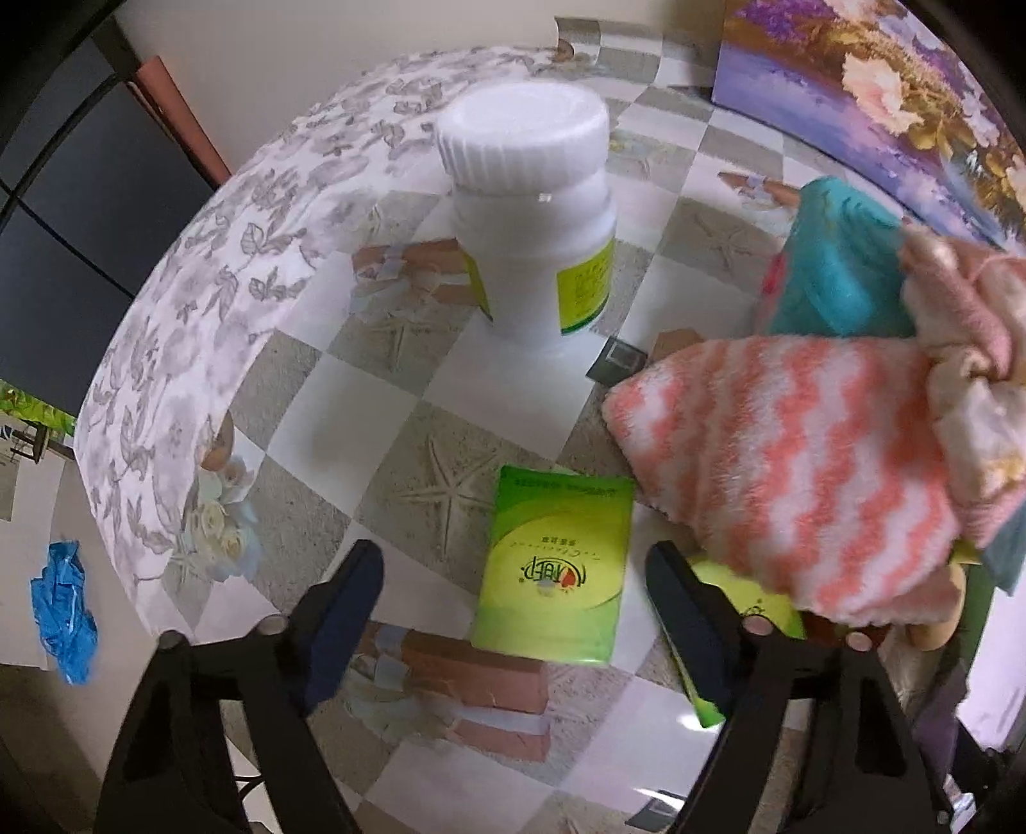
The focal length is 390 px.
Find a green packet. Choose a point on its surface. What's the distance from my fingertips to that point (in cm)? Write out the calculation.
Where the fingertips would meet: at (510, 543), depth ≈ 13.1 cm
Green packet: at (561, 531), depth ≈ 12.5 cm
Forward = object depth − fingertip depth = 12.5 − 13.1 = -0.6 cm
Right of the fingertips ≈ 1.7 cm
Down from the fingertips ≈ -0.5 cm
Total distance = √(forward² + right² + down²) = √((-0.6)² + 1.7² + (-0.5)²) = 1.9 cm
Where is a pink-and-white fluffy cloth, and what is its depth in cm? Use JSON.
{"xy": [796, 453], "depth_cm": 8.6}
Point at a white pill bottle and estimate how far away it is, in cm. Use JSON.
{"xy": [525, 149], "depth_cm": 7.7}
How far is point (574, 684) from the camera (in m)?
0.129
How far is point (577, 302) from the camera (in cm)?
13.7
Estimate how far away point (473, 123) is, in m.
0.080
